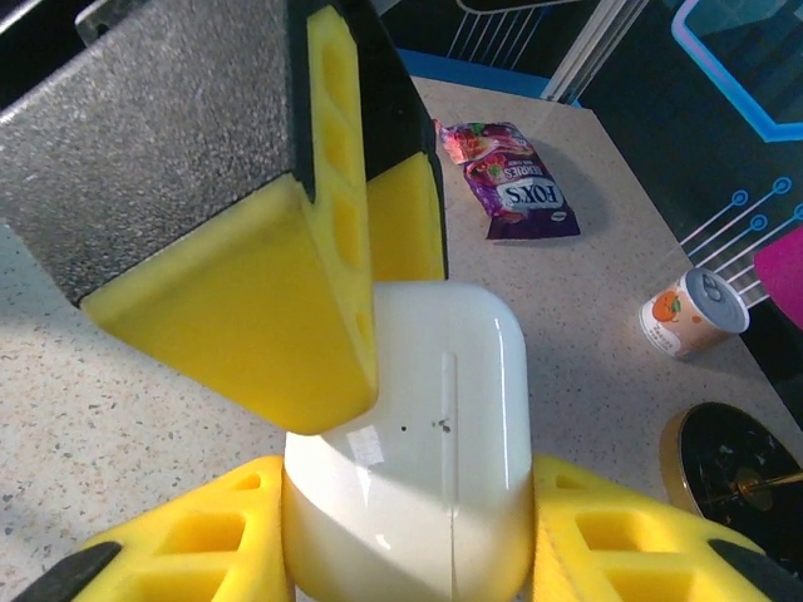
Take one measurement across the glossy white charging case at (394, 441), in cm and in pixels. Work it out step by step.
Physical size ≈ 4.2 cm
Edges: (285, 441), (531, 441)
Apparent size = 531 − 285 = 246 px
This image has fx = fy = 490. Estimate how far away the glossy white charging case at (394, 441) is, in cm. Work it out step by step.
Depth = focal length × physical size / apparent size = 490 × 4.2 / 246 = 8.4 cm
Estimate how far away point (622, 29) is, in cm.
68.5
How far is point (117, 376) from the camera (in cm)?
30.1
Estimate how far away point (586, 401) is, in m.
0.425
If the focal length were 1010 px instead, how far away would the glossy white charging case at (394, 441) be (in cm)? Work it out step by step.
Depth = focal length × physical size / apparent size = 1010 × 4.2 / 246 = 17.2 cm
